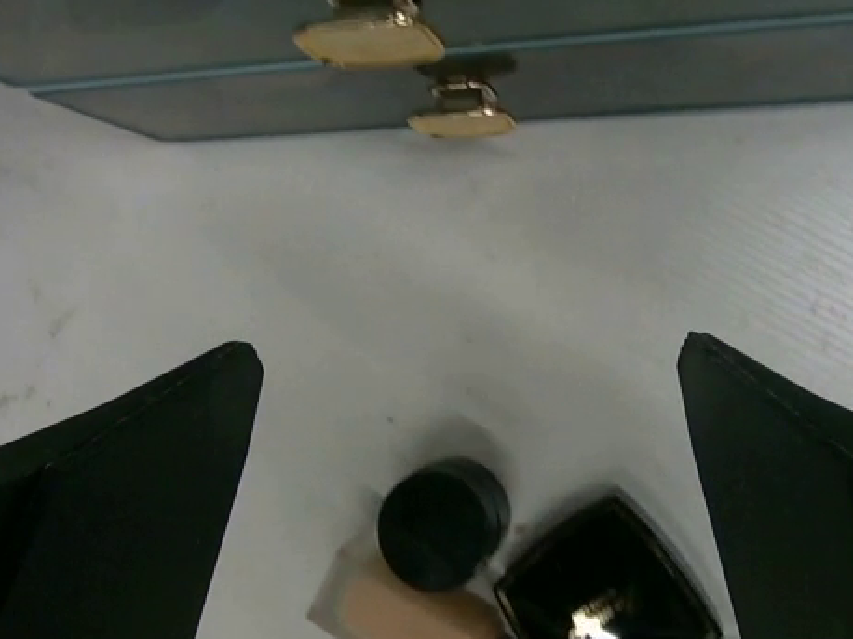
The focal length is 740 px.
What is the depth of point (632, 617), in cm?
26.6
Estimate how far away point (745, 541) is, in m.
0.111
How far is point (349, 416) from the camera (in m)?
0.321
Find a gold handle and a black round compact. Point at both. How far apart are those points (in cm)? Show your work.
Gold handle: pixel (375, 28), depth ~ 18.8 cm
Black round compact: pixel (446, 518), depth ~ 27.4 cm
Difference in the image plane ~ 15.6 cm
Depth difference = 27.4 - 18.8 = 8.6 cm
Straight-line distance = sqrt(difference in the image plane**2 + depth difference**2) = sqrt(15.6**2 + 8.6**2) = 17.8 cm
